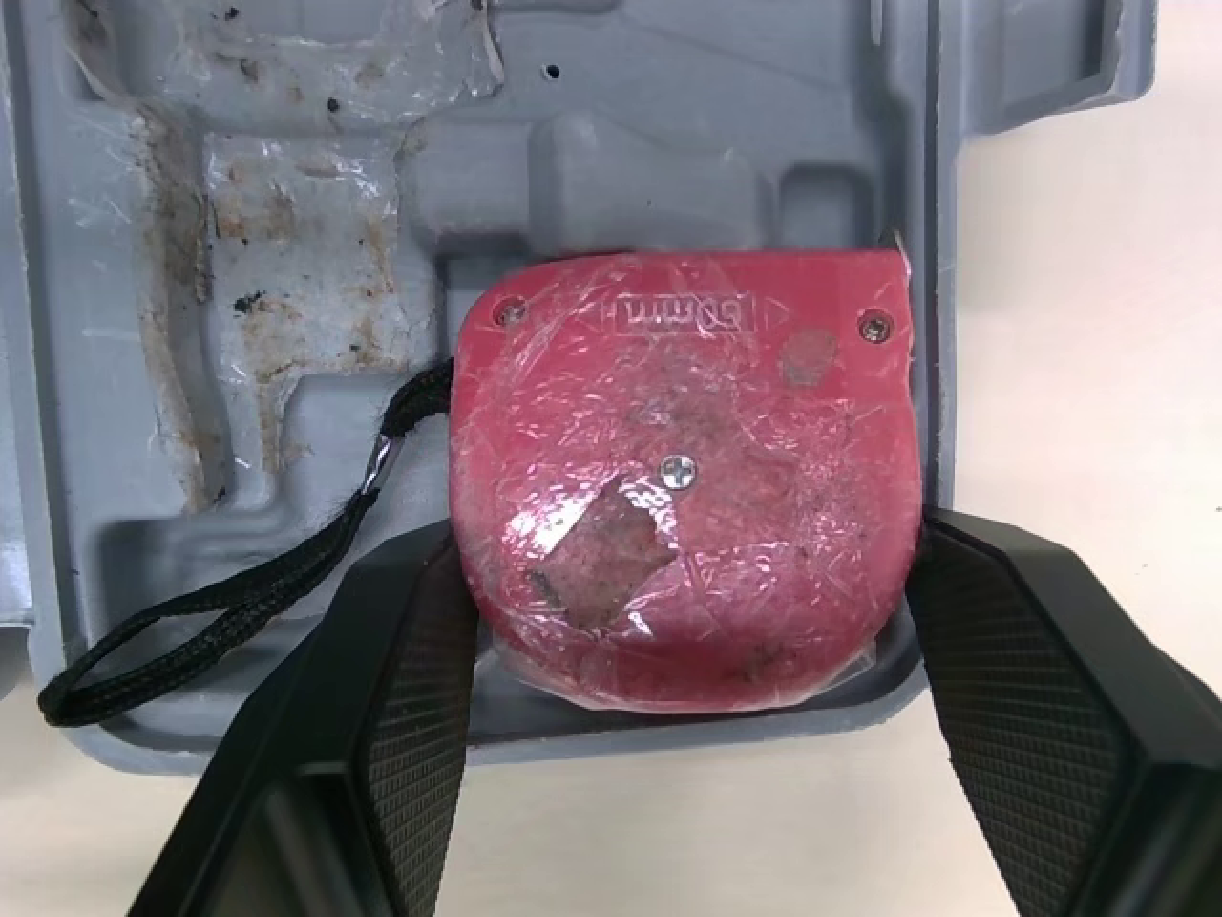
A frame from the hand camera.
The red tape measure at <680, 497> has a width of six centimetres.
